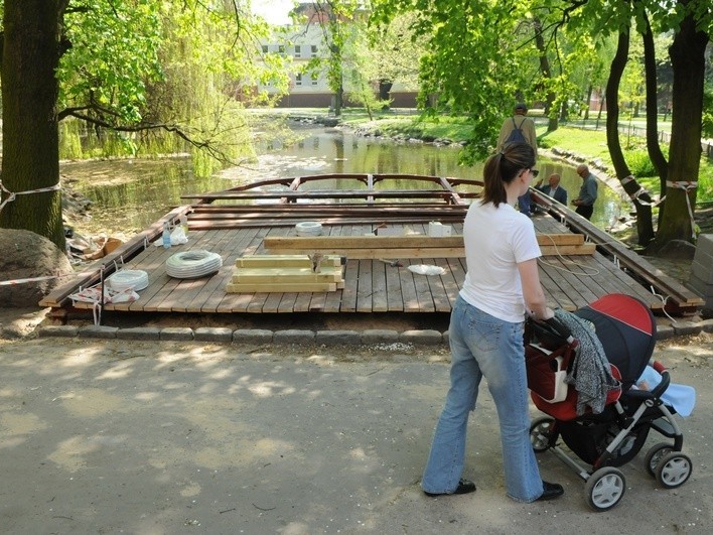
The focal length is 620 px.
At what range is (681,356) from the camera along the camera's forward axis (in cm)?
592

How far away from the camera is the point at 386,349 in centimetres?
613

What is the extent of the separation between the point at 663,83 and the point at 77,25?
50697 mm

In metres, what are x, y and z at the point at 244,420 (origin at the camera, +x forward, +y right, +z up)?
(4.72, -0.86, -1.18)

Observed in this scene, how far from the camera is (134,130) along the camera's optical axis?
11.9m

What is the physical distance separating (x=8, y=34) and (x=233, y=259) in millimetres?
4195

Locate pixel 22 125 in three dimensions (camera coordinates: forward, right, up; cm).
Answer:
(826, -452, 192)

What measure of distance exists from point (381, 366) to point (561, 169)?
24.4m

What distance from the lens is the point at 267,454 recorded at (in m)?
4.27

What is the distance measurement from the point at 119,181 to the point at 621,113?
41.9 m

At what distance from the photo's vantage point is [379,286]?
7.23m

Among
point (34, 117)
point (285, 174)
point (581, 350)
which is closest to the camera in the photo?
point (581, 350)

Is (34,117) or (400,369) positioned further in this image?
(34,117)

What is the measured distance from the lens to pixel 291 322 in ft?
22.4

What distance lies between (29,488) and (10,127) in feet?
20.1

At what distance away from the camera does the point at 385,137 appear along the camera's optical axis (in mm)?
43946

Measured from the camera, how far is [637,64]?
101 feet

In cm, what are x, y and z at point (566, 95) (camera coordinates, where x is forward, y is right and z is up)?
(1421, 481, 395)

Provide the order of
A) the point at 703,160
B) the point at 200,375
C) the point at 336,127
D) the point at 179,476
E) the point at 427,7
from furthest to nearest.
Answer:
the point at 336,127
the point at 703,160
the point at 427,7
the point at 200,375
the point at 179,476

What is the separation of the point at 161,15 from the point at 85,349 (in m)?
13.2

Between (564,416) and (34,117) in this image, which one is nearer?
(564,416)

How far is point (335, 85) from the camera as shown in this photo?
13.7m

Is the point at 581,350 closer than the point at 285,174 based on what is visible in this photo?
Yes
